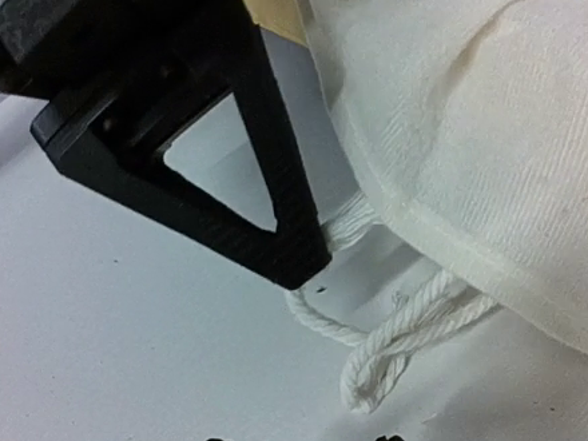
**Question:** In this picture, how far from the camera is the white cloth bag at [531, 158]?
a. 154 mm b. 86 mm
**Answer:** b

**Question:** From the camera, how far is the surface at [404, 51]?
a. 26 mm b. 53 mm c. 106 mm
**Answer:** c

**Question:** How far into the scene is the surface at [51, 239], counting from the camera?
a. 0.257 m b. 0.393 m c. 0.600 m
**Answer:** a

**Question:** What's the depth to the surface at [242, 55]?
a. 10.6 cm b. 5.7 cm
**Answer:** a

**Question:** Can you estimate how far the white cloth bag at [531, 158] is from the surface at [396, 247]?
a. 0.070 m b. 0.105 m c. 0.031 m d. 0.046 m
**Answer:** b

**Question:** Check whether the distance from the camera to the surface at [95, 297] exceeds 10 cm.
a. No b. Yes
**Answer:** b

